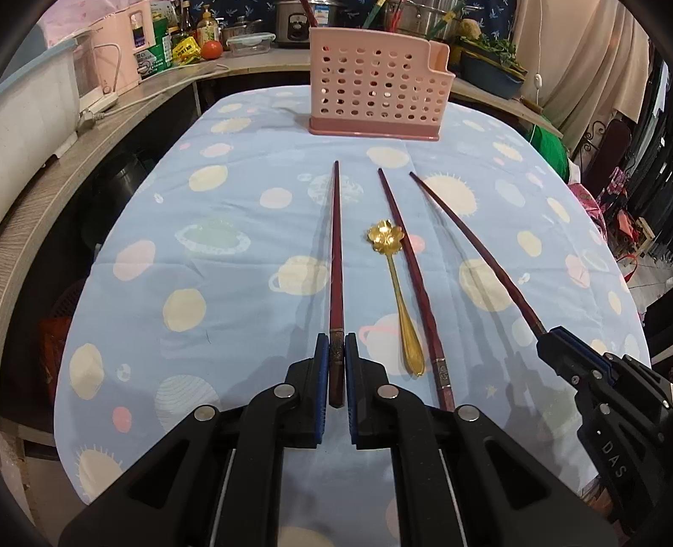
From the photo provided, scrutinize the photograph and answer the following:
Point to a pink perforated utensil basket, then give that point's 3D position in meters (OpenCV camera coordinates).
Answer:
(373, 93), at (0.046, -0.221, 0.263)

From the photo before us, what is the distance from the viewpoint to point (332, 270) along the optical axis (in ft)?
0.600

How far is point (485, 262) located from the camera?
0.659 feet

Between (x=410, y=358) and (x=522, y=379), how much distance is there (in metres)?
0.093

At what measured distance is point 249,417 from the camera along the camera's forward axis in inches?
2.43

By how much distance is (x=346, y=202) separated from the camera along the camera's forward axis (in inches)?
9.00

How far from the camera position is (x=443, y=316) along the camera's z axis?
171 mm

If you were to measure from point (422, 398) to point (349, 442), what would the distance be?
0.168 ft

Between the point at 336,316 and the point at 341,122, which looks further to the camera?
the point at 341,122

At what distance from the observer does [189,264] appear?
18.2 cm

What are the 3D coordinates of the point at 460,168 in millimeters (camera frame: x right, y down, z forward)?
(153, -130, 279)

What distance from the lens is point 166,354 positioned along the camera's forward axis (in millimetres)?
141

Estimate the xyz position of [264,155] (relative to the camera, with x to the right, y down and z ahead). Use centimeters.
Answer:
(-8.2, -13.5, 26.9)

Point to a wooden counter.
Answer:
[47,175]

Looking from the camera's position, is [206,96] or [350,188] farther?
[206,96]

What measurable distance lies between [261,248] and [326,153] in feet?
0.485

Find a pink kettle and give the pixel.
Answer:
(119, 60)

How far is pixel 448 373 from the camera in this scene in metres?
0.145

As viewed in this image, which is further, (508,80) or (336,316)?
(508,80)

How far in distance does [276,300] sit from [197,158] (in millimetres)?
228

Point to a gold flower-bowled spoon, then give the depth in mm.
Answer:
(395, 289), 181 mm
